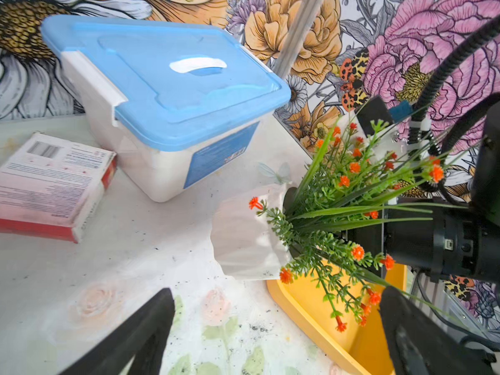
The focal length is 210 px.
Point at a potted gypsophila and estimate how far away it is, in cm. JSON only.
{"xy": [287, 238], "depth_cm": 16.8}
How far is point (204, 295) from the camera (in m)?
0.33
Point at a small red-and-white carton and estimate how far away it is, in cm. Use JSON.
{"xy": [46, 190], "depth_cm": 27.6}
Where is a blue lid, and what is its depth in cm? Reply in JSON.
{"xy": [196, 86], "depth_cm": 31.9}
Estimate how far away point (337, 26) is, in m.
0.59
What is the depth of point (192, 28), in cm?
41.6
